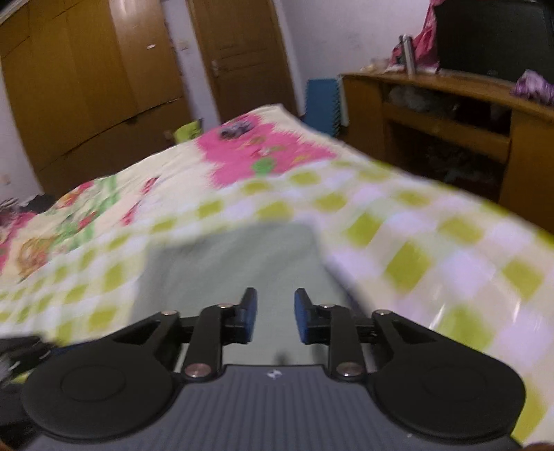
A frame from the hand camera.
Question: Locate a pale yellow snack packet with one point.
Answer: Not in frame

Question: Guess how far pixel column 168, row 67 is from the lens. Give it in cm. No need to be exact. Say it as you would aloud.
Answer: One hundred seventy-two centimetres

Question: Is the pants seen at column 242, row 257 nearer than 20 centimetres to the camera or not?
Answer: No

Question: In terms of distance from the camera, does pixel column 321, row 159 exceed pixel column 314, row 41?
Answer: No

